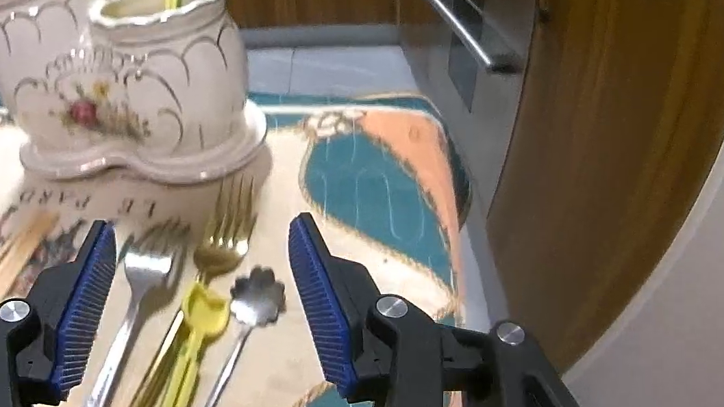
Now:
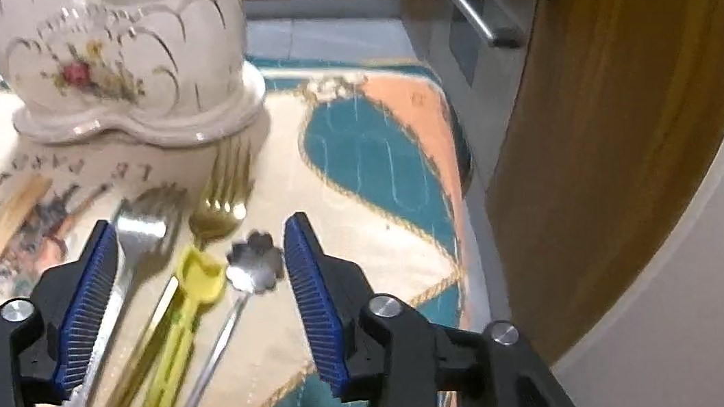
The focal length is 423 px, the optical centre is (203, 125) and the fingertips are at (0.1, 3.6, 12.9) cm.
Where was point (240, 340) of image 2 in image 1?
[244, 371]
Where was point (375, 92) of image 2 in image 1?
[374, 126]
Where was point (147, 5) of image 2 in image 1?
[152, 48]
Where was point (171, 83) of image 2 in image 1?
[176, 124]
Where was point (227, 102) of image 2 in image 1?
[229, 141]
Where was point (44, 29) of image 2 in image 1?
[52, 69]
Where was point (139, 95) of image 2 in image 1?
[144, 134]
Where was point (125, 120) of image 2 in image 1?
[130, 157]
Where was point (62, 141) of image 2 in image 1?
[68, 177]
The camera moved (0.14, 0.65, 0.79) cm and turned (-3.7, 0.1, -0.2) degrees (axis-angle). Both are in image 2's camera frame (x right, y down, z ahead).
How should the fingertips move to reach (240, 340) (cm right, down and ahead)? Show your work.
In image 1: (244, 371)
Lens distortion: too large to triangulate
Depth ≈ 15.6 cm
Right of the camera ≈ 1.5 cm
Down from the camera ≈ 8.8 cm
Offset = (right, down, depth) − fingertips = (1.5, 8.8, 15.6) − (0.1, 3.6, 12.9) = (1.4, 5.2, 2.7) cm
Between the fingers? no
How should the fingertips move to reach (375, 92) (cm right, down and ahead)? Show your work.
In image 1: (374, 126)
Lens distortion: small
With the camera's turn undone = (374, 126) rotated by (3.7, -0.1, 0.2) degrees = (374, 99)
Parallax in y = 99 − 92 = 7 px, too small to triangulate
Depth ≈ 27.5 cm
Right of the camera ≈ 11.9 cm
Down from the camera ≈ -2.3 cm
Offset = (right, down, depth) − fingertips = (11.9, -2.3, 27.5) − (0.1, 3.6, 12.9) = (11.8, -5.9, 14.6) cm
Between the fingers? no
